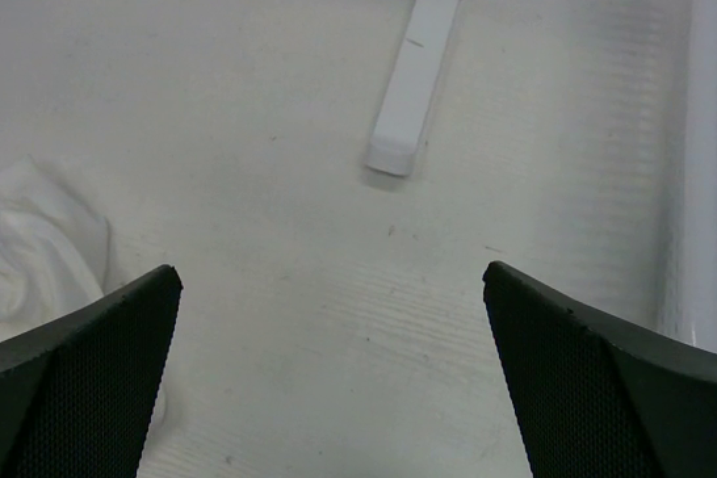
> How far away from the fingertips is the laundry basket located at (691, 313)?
5.8 in
